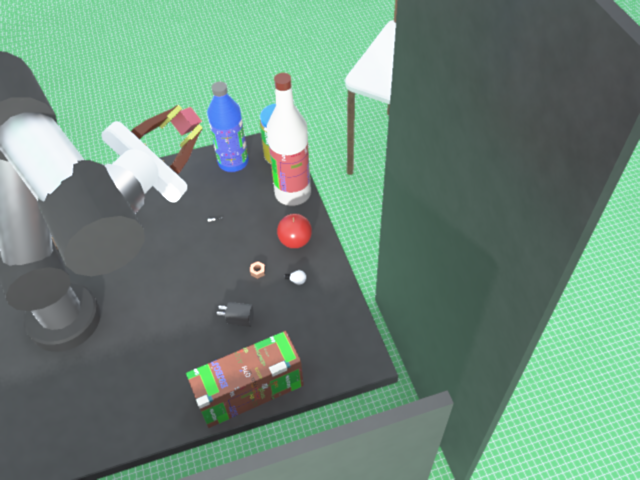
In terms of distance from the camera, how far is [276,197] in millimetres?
1388

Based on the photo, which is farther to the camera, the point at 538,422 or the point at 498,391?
the point at 538,422

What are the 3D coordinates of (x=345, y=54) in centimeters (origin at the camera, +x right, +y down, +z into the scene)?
(11.8, -86.2, 309.5)

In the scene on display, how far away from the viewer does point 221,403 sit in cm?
105.0

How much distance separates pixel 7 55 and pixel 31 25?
2.759 metres

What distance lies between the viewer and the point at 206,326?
1.212m

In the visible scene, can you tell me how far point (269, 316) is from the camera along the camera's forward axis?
1.221 m

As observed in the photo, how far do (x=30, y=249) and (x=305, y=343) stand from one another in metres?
0.480

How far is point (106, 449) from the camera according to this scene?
108.1cm

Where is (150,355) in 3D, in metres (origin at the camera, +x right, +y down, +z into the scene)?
(-0.300, 0.205, 1.180)

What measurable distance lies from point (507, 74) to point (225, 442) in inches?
56.68

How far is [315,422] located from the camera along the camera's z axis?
6.705 ft

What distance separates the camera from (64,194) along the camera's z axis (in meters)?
0.789

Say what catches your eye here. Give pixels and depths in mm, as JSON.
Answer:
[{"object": "box", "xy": [246, 379], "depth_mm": 1045}]

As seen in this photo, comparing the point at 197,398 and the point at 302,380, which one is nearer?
the point at 197,398

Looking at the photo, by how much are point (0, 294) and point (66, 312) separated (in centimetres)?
19.9

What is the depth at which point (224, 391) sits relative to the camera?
1034 millimetres

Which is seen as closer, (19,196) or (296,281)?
(19,196)
